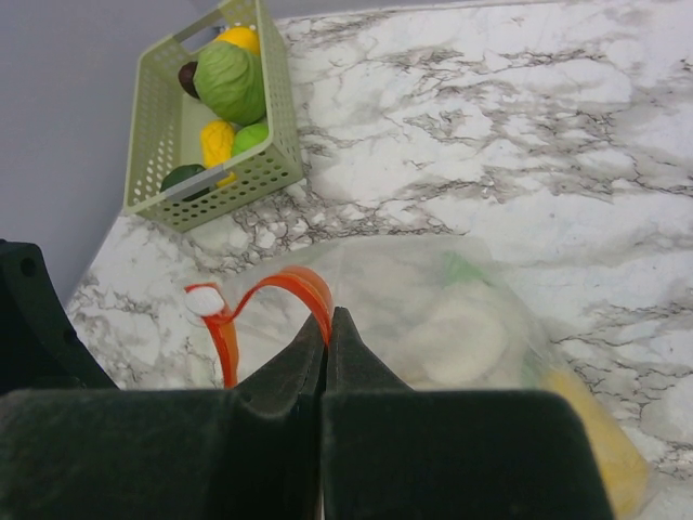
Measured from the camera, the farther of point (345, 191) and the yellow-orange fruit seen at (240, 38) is the yellow-orange fruit seen at (240, 38).
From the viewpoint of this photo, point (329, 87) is 55.2 centimetres away.
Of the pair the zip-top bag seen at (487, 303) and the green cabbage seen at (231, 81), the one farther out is the green cabbage.
